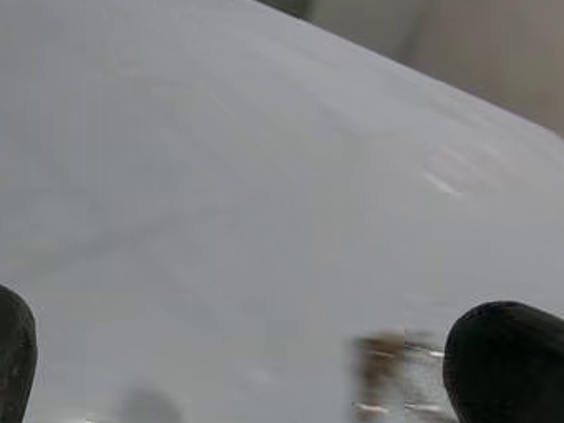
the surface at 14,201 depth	232 mm
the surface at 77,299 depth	201 mm
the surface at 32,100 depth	316 mm
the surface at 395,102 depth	743 mm
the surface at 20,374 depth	88 mm
